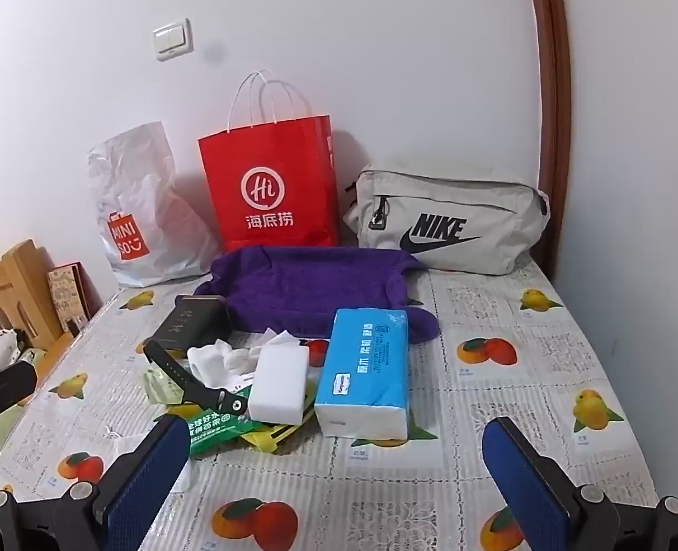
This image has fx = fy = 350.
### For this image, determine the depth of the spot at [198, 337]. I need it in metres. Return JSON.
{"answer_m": 0.410}

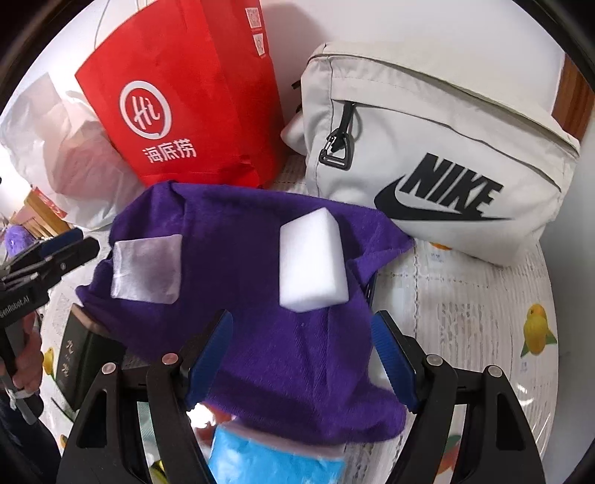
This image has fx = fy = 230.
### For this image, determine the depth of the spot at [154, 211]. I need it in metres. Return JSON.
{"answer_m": 0.284}

